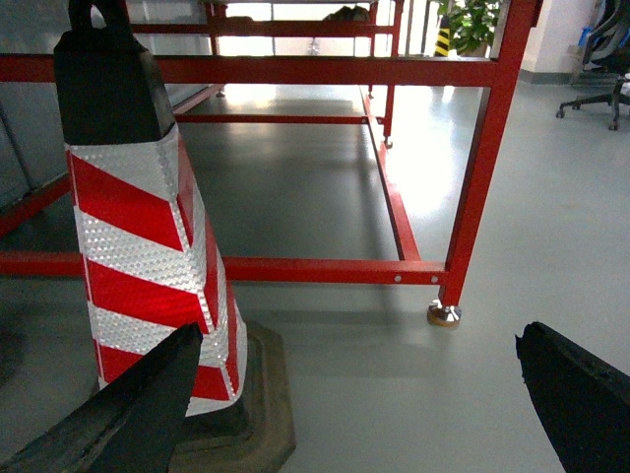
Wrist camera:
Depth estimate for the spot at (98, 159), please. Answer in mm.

Roughly 429 mm from the viewpoint.

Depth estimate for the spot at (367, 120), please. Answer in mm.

Roughly 1974 mm from the viewpoint.

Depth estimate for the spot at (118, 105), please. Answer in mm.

Roughly 414 mm from the viewpoint.

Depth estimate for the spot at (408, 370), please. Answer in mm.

Roughly 800 mm from the viewpoint.

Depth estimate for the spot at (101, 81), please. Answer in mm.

Roughly 402 mm from the viewpoint.

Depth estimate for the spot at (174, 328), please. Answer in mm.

Roughly 529 mm from the viewpoint.

